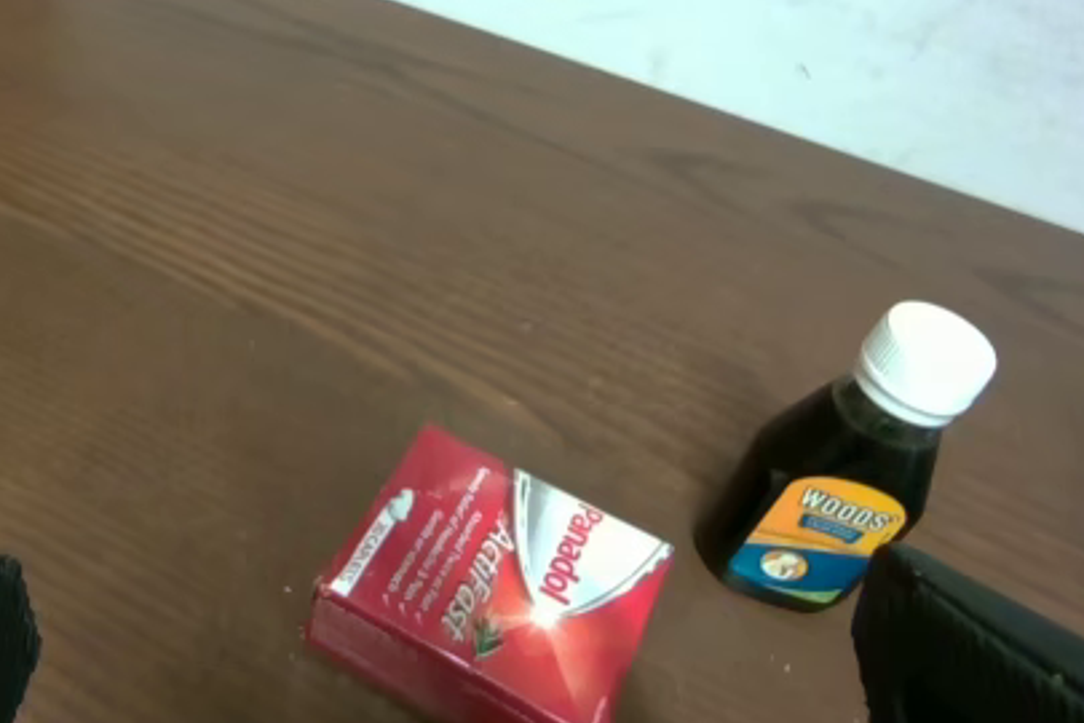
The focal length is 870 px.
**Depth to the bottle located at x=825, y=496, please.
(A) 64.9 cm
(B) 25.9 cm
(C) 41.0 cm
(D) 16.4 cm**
(B)

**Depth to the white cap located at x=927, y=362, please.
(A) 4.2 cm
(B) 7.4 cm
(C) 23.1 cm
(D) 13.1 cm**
(C)

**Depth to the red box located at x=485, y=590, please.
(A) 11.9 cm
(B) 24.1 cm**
(B)

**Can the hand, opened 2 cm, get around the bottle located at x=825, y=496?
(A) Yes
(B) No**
(B)

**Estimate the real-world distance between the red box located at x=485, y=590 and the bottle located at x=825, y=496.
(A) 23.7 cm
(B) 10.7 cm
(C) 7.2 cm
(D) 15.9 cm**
(B)

